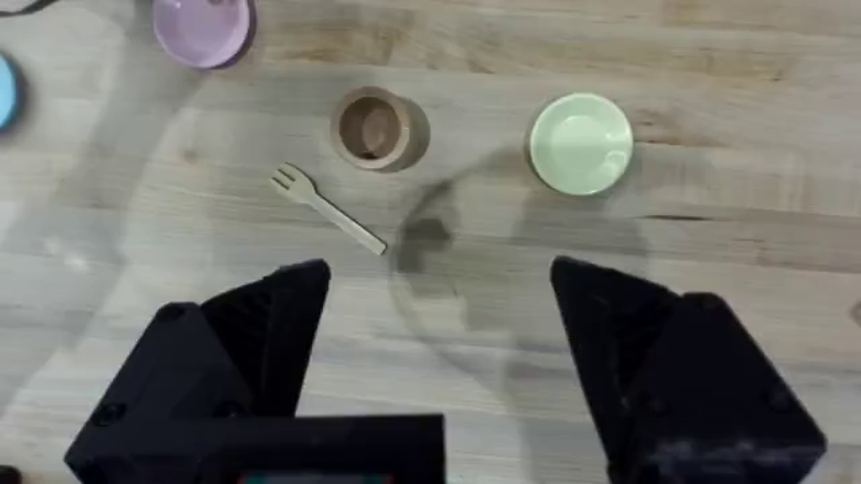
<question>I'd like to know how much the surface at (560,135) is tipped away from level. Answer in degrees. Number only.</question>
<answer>2</answer>
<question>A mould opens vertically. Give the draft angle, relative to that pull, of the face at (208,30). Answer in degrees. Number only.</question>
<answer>87</answer>
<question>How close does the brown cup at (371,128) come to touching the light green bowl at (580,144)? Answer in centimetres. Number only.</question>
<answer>7.9</answer>
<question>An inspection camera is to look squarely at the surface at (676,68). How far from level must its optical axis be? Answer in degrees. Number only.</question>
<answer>90</answer>
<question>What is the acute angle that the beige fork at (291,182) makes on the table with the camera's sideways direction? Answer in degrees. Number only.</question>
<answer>40</answer>
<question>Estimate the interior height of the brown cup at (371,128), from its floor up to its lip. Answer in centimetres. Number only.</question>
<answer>4.7</answer>
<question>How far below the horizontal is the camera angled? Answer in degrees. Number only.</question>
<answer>83</answer>
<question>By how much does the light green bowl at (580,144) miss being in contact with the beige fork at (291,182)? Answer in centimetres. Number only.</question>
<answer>13.6</answer>
